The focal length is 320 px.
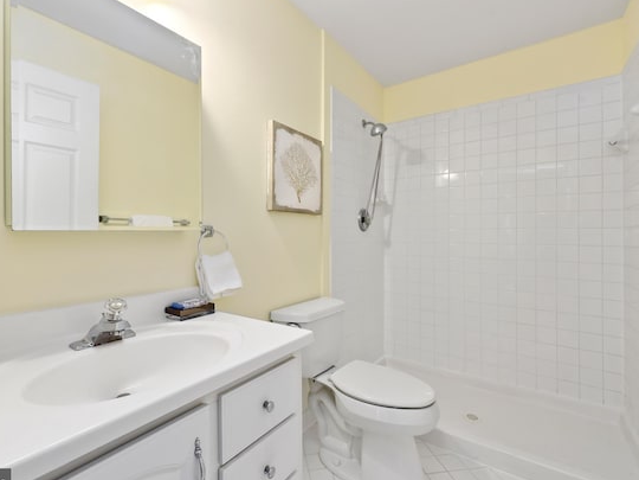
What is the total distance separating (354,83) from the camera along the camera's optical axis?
2.13m

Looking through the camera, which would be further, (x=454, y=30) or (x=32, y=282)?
(x=454, y=30)

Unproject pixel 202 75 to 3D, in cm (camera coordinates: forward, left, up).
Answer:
(116, 42, 59)

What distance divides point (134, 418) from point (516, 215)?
2236 mm

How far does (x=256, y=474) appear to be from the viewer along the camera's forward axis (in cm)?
75

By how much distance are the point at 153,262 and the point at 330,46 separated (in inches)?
62.0

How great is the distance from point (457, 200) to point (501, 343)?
97cm

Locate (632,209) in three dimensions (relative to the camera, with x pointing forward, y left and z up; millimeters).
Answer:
(1665, -1538, 152)

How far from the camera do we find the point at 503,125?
6.96ft

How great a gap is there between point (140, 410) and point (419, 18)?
2.05m

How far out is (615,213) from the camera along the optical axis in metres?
1.84

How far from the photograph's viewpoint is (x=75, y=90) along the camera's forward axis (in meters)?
0.82

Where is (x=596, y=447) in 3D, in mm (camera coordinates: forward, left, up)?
(1595, -1319, -987)

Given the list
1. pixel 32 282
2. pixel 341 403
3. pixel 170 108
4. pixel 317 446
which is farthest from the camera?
pixel 317 446

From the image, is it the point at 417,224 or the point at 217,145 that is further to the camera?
the point at 417,224

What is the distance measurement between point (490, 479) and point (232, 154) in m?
1.77

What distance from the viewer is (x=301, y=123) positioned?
1658 mm

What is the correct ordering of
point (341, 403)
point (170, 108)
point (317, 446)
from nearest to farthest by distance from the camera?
point (170, 108) < point (341, 403) < point (317, 446)

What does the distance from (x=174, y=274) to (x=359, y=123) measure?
1584 millimetres

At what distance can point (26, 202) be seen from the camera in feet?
2.40

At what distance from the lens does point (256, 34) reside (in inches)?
54.4

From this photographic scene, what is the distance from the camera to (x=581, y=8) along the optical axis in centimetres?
170

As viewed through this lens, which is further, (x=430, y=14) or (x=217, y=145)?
(x=430, y=14)
